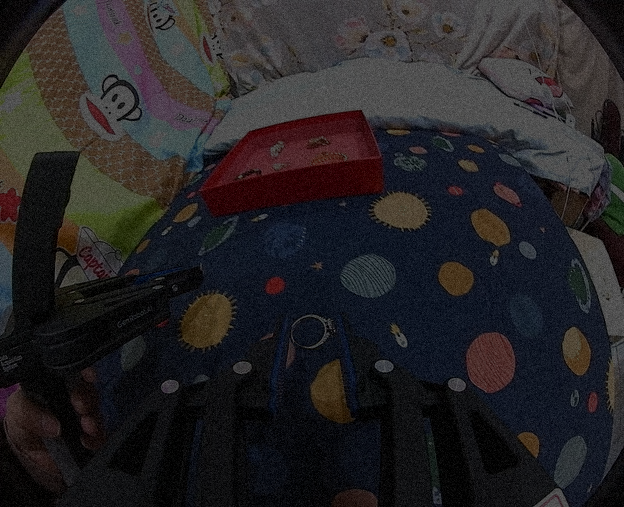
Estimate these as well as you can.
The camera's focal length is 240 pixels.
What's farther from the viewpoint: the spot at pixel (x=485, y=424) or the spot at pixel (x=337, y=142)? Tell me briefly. The spot at pixel (x=337, y=142) is further away.
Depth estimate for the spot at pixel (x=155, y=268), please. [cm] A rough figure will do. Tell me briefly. 29 centimeters or so.
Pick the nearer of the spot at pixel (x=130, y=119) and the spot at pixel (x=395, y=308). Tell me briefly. That's the spot at pixel (x=395, y=308).
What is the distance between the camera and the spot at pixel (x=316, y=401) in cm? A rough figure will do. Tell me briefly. The spot at pixel (x=316, y=401) sits about 15 centimeters away.
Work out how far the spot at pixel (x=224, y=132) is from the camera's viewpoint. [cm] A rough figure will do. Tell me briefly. 51 centimeters from the camera.
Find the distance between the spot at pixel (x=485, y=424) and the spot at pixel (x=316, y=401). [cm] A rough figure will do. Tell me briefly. Around 13 centimeters.
